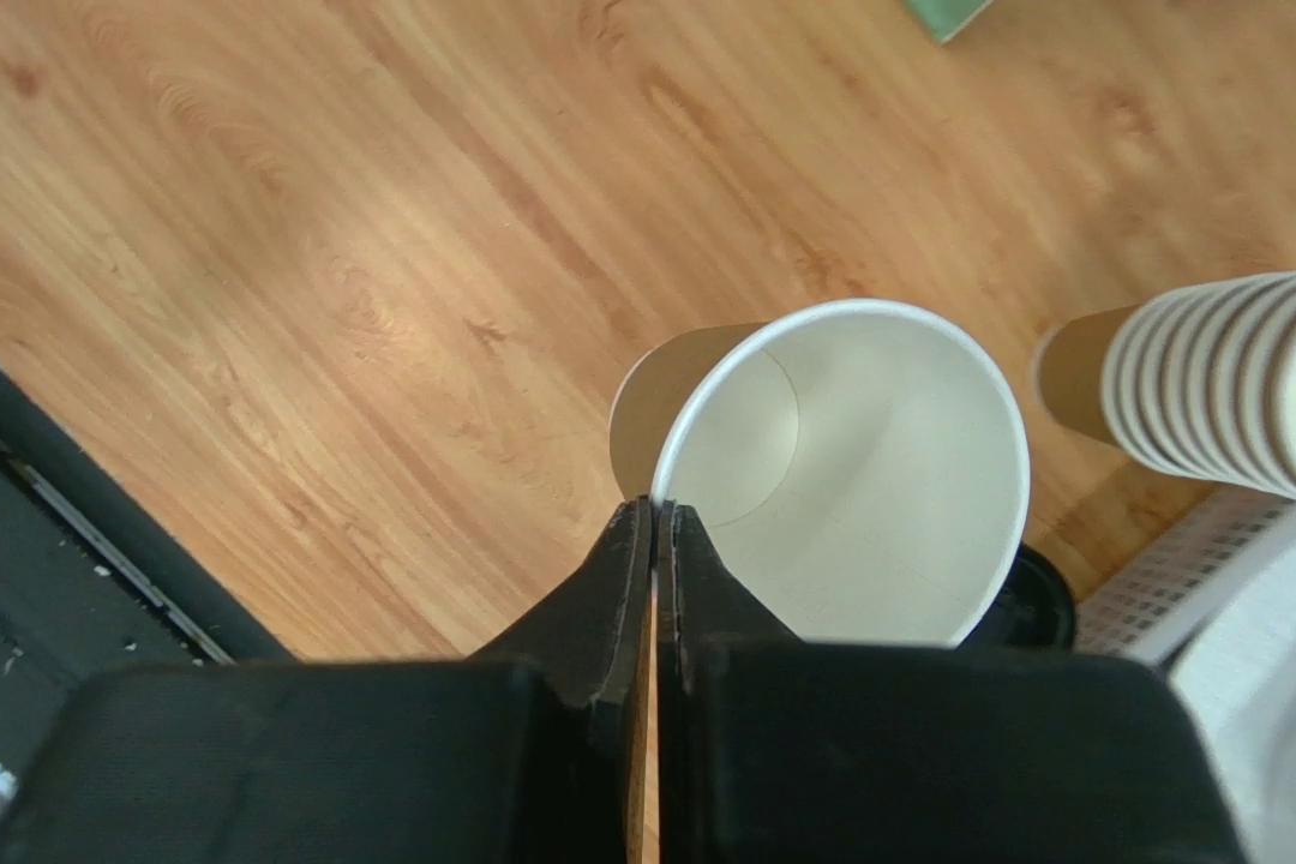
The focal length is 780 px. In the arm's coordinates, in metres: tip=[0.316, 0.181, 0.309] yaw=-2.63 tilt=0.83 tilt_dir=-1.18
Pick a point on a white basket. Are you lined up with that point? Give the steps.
White basket: pixel (1145, 613)
Spot straight below the gripper: (591, 429)
Offset right in the image ≈ 0.277 m
Offset up in the image ≈ -0.095 m
Image right, in the arm's axes = (cos(yaw), sin(yaw)) = (cos(-2.63), sin(-2.63)) = (-0.872, -0.490)
Image up, in the arm's axes = (-sin(yaw), cos(yaw)) = (0.490, -0.872)
Move = offset right × image right + offset up × image up = 0.277 × (-0.872, -0.490) + (-0.095) × (0.490, -0.872) = (-0.288, -0.053) m
Goal = tip + move = (0.316, 0.181) + (-0.288, -0.053) = (0.028, 0.128) m
Distance to move = √((-0.288)² + (-0.053)²) = 0.293 m
Lined up (within 0.02 m)? 0.293 ≥ 0.02, so no
